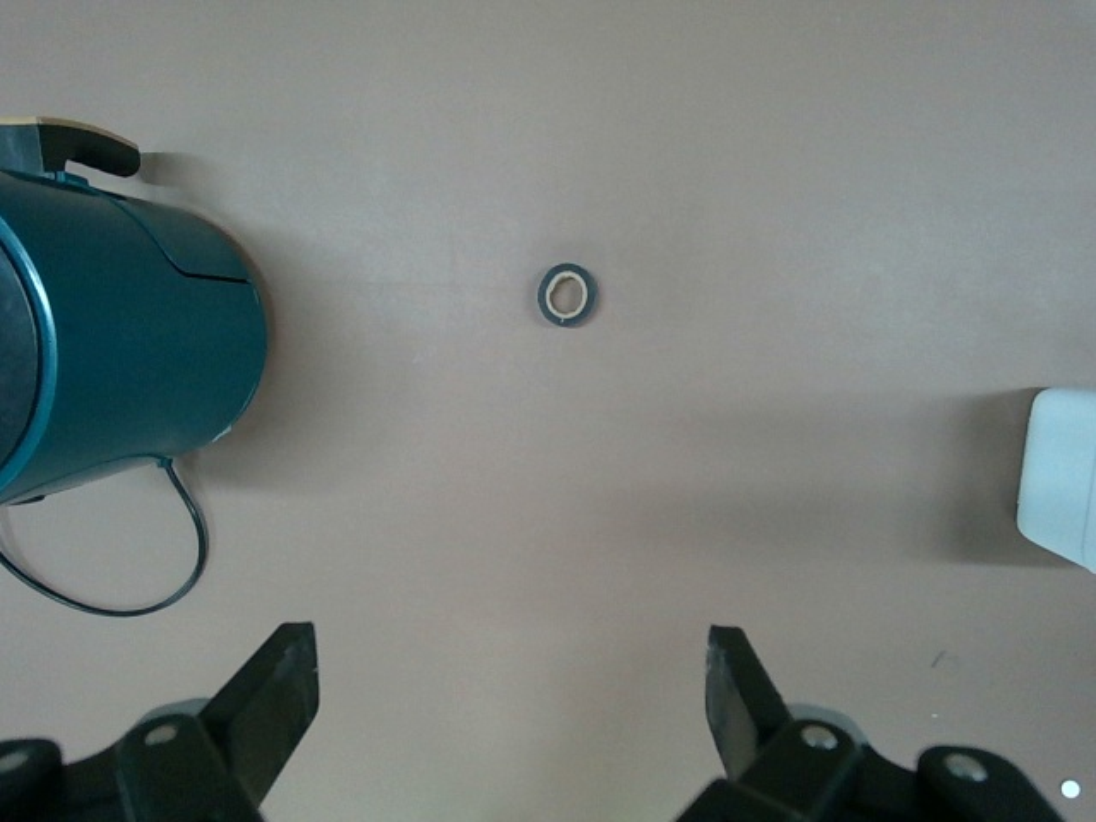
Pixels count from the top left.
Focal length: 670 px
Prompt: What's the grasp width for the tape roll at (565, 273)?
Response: 2.0 inches

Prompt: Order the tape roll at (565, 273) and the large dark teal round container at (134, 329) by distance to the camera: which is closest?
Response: the large dark teal round container

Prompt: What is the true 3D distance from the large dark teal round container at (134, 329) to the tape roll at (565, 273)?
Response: 13.1 inches

